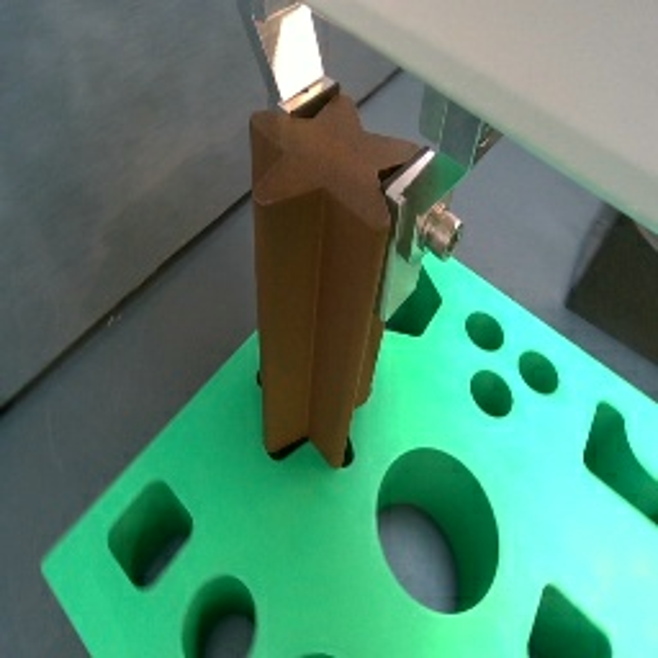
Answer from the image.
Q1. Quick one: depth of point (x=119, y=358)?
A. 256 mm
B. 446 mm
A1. A. 256 mm

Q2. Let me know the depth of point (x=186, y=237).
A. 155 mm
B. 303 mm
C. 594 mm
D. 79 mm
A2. B. 303 mm

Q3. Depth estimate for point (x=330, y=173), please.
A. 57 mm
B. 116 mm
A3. B. 116 mm

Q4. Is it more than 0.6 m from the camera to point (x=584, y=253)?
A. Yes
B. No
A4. B. No

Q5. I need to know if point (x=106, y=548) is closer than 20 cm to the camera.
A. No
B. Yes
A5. B. Yes

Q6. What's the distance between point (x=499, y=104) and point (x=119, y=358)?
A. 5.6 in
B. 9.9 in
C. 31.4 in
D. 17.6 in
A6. B. 9.9 in

